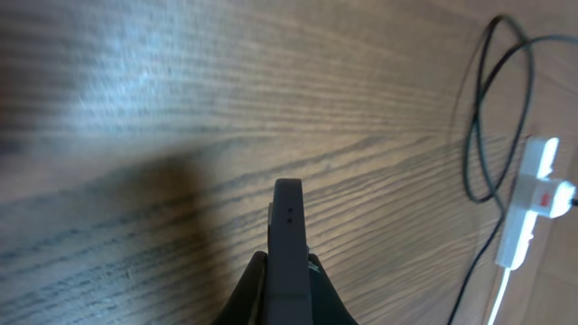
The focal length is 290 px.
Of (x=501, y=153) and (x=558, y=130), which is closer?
(x=501, y=153)

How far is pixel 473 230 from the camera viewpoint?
369 millimetres

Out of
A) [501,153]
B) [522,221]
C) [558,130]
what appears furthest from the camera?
[558,130]

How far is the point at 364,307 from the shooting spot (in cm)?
24.5

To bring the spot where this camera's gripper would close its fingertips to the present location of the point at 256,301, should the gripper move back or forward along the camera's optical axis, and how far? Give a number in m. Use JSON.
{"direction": "back", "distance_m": 0.033}

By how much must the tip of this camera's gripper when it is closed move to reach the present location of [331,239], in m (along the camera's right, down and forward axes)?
(0.029, 0.018, 0.103)

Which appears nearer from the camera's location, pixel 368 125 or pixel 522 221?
pixel 368 125

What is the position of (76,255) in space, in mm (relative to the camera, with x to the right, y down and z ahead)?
(-80, 35, 108)

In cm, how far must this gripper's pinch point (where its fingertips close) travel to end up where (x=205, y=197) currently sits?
5.7

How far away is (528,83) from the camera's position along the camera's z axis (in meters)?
0.367

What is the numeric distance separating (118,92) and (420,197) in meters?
0.243

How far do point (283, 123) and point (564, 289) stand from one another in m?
0.919

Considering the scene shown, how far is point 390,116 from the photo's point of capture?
0.676ft

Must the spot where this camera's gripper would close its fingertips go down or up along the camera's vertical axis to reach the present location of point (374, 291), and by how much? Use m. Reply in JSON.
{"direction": "down", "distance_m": 0.076}

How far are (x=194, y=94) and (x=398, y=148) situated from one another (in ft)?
0.521

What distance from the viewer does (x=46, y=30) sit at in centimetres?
9.0

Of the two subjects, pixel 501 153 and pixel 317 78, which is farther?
pixel 501 153

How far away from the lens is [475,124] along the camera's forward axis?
0.293 metres

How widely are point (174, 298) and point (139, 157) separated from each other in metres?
0.070

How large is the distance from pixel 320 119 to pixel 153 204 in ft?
0.314

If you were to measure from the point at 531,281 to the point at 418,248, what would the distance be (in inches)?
26.40

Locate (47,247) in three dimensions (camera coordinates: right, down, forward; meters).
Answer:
(-0.086, 0.030, 0.102)

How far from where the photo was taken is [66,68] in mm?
95

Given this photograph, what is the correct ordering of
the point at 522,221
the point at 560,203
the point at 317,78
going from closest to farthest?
the point at 317,78 < the point at 560,203 < the point at 522,221

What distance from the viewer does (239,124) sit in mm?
137

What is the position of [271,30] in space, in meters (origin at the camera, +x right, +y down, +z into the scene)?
(-0.009, -0.062, 0.136)

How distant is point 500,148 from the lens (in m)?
0.360
